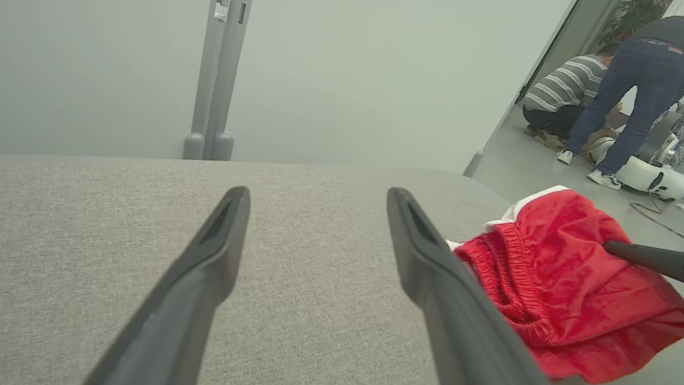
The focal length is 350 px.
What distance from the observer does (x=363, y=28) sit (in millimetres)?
710

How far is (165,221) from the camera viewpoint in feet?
0.86

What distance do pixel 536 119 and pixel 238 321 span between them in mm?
3125

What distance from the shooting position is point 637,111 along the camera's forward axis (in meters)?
2.18

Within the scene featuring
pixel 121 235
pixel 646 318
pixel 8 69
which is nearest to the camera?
pixel 121 235

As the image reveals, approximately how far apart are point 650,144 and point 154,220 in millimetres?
3461

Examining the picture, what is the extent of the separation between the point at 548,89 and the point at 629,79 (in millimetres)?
556

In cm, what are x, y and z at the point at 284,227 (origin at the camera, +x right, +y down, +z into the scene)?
(-5.2, 3.2, 31.5)

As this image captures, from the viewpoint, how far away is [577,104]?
8.548ft

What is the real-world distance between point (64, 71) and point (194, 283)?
0.59 meters

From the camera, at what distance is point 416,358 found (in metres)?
0.26

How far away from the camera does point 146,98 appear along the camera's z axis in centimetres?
55.6

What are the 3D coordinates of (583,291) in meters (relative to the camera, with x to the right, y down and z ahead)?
(0.196, 0.080, 0.296)

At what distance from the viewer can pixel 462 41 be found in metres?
0.88

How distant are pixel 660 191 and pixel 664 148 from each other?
1.054ft

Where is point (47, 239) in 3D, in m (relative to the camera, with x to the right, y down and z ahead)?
(-0.196, 0.032, 0.209)

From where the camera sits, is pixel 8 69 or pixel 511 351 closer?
pixel 511 351

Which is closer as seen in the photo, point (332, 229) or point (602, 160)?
point (332, 229)

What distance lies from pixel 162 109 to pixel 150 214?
1.297ft

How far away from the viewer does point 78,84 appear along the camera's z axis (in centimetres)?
48.9

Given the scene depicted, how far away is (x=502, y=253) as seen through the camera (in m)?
0.34

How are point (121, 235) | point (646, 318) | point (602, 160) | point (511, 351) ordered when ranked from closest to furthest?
point (511, 351) < point (121, 235) < point (646, 318) < point (602, 160)

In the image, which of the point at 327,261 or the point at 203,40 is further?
the point at 203,40
